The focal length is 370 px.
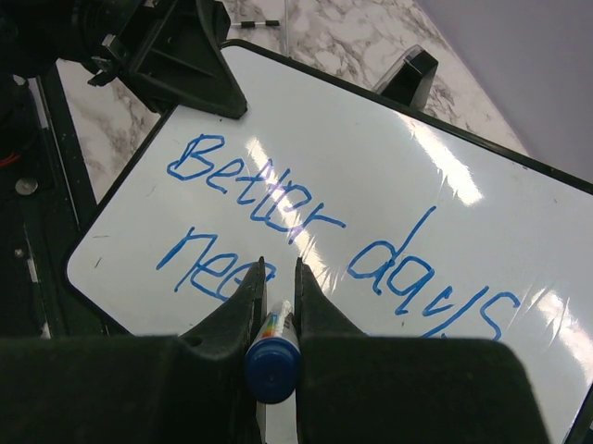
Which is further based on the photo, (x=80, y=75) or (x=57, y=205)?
(x=80, y=75)

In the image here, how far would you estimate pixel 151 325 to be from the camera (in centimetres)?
21.6

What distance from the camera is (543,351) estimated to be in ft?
0.594

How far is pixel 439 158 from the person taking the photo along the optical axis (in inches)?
8.60

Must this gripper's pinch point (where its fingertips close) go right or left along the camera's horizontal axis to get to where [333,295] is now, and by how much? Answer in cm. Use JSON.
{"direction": "right", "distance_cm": 2.5}

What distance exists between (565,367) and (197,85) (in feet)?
0.881

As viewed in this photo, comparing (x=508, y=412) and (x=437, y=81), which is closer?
(x=508, y=412)

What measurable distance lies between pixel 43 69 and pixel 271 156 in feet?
0.815

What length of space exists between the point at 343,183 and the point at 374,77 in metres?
0.531

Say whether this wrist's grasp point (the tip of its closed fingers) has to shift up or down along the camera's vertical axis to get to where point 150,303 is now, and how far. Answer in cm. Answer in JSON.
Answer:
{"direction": "down", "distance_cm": 2.9}

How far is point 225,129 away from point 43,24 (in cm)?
18.9

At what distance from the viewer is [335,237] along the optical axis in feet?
0.703

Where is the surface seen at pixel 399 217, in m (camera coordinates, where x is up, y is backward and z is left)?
(0.004, -0.212, -0.059)

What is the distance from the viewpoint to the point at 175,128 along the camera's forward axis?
0.251 meters

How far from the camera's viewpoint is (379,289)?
0.203 metres

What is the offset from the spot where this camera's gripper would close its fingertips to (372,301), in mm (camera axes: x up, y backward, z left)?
(-23, -52, -47)

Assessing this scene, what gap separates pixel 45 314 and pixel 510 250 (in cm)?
53.6

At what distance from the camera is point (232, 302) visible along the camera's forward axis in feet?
0.322

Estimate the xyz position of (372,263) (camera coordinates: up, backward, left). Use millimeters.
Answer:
(-22, -207, -42)

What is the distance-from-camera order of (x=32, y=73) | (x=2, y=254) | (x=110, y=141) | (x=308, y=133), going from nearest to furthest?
(x=308, y=133) < (x=32, y=73) < (x=2, y=254) < (x=110, y=141)

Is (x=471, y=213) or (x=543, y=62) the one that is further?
(x=543, y=62)

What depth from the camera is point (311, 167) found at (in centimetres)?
22.8

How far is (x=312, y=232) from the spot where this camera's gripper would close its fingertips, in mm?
71

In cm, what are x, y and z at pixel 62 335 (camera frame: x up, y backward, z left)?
(-14.4, -46.6, 30.6)

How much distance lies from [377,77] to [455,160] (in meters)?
0.521

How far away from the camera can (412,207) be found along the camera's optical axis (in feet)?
0.699

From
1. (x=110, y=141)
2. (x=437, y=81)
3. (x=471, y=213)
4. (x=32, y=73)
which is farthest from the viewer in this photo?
(x=437, y=81)
